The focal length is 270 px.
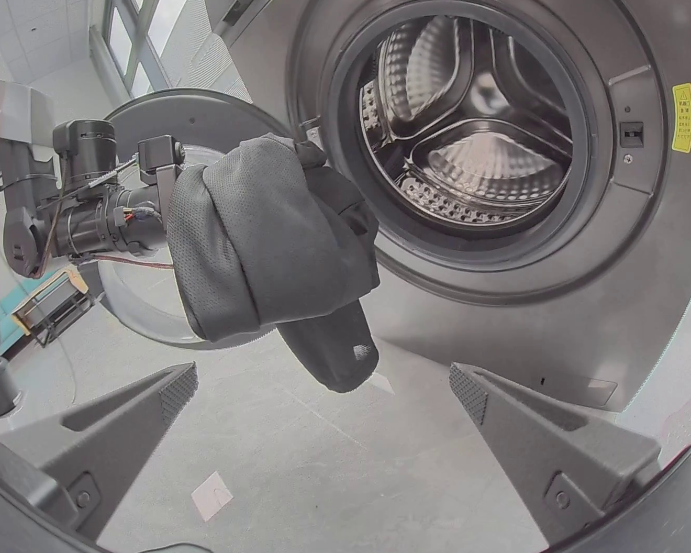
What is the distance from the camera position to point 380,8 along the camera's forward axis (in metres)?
0.187

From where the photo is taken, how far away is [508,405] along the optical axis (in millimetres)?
76

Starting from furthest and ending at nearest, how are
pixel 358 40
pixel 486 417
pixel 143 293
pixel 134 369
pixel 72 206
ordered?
1. pixel 134 369
2. pixel 143 293
3. pixel 358 40
4. pixel 72 206
5. pixel 486 417

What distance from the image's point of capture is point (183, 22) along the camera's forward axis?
114.8 cm

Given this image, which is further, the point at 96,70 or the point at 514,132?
the point at 96,70

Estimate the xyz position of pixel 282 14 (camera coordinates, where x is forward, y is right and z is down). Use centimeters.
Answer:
(23.6, -7.1, -32.4)

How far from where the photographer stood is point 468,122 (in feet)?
1.553

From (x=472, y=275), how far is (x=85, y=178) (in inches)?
17.62

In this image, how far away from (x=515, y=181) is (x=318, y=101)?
1.405ft

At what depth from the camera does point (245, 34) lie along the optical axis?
0.285m

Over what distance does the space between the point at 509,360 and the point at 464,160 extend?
0.408 metres

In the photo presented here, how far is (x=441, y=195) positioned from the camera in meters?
0.594

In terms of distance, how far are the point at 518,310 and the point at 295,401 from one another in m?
0.532

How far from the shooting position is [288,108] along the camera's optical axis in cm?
35.8

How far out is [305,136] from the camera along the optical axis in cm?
38.5

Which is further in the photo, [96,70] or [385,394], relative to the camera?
[96,70]

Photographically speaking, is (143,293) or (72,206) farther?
(143,293)

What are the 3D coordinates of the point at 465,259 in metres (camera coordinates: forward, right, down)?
(0.354, 0.161, -0.019)

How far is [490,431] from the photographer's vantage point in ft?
0.280

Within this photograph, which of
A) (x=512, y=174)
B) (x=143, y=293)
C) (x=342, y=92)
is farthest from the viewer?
(x=512, y=174)

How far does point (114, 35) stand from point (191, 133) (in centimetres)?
362.1

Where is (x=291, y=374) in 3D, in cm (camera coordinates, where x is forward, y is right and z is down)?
(72.0, -14.0, 26.7)

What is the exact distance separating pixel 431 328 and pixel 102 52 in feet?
14.588
